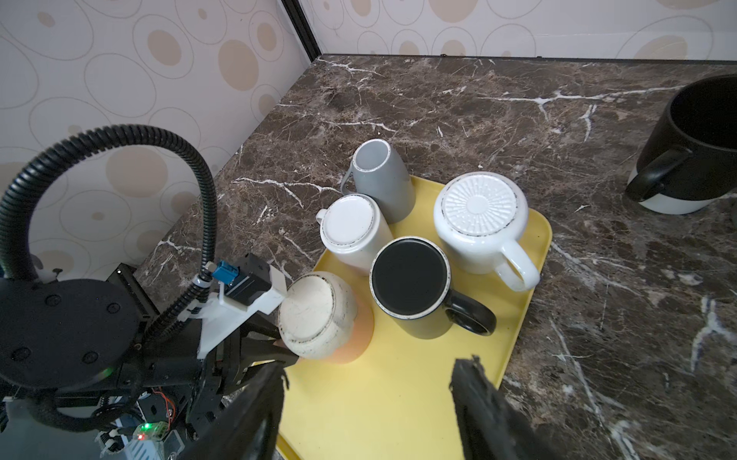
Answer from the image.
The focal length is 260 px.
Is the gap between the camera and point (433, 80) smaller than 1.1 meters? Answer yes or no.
Yes
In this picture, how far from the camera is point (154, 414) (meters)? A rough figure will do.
0.37 meters from the camera.
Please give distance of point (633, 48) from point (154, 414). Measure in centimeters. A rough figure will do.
Just about 90 centimeters.
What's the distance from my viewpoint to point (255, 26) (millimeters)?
Somewhere near 655 millimeters.
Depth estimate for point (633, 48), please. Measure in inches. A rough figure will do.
The depth is 16 inches.
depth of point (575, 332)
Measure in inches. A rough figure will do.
It's roughly 10 inches from the lens.
